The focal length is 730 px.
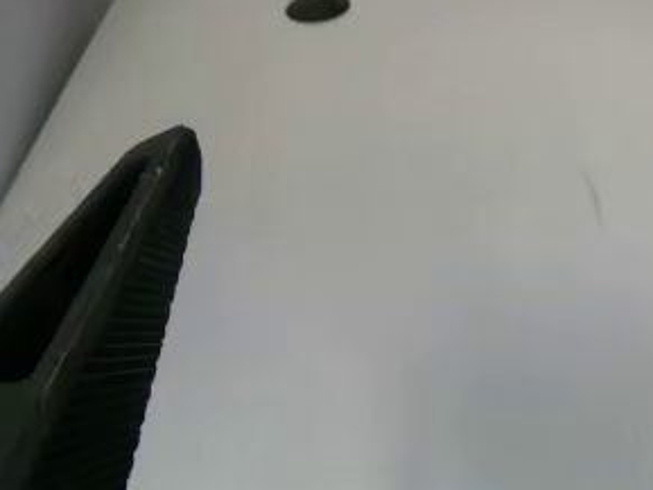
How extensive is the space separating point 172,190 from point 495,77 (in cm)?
46.8

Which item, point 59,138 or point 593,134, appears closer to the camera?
point 593,134

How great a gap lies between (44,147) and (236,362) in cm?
26.5

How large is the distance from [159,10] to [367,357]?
45.9 cm

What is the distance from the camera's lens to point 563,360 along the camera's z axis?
1.175 feet

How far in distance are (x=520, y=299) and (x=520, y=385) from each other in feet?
0.18

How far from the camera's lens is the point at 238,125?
0.54 meters

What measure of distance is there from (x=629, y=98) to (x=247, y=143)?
0.28 m

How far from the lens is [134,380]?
9.7 cm

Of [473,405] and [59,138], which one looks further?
[59,138]

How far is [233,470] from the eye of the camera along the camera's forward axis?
34.7cm

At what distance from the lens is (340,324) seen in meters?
0.40

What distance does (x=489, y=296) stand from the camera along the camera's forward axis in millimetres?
393

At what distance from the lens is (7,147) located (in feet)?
1.81

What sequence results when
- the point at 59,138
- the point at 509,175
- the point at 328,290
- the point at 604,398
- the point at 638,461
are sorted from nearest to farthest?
the point at 638,461, the point at 604,398, the point at 328,290, the point at 509,175, the point at 59,138

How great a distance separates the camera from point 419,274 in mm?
412

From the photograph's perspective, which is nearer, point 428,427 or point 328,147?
point 428,427

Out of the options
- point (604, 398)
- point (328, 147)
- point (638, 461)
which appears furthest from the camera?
point (328, 147)

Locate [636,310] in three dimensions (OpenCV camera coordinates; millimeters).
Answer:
(163, 35, 370)

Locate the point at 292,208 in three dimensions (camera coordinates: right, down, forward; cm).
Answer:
(-1.9, -2.4, 46.7)

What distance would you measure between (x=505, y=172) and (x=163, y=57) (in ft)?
1.06

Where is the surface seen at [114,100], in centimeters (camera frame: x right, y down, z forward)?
(-16.4, -11.5, 59.0)

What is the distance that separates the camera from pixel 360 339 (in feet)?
1.27
